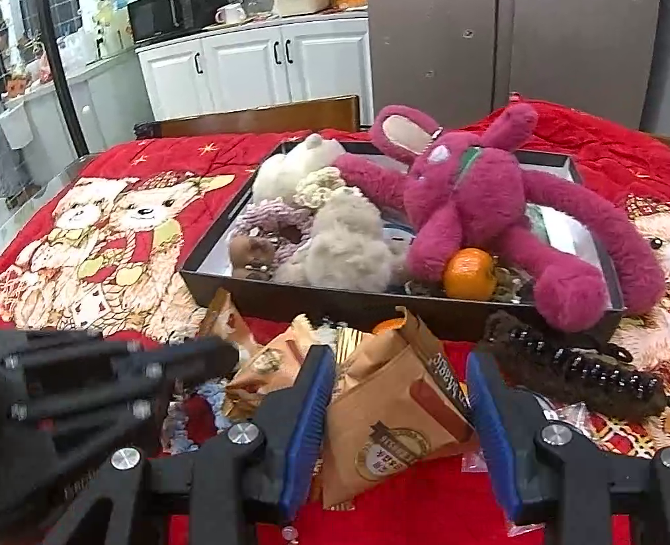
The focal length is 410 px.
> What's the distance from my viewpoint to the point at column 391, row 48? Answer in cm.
Maybe 111.1 cm.
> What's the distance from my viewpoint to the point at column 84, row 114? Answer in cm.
Maybe 175.0 cm.
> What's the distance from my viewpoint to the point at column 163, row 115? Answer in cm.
Maybe 201.4 cm.
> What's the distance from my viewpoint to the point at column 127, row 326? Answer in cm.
Maybe 31.3 cm.
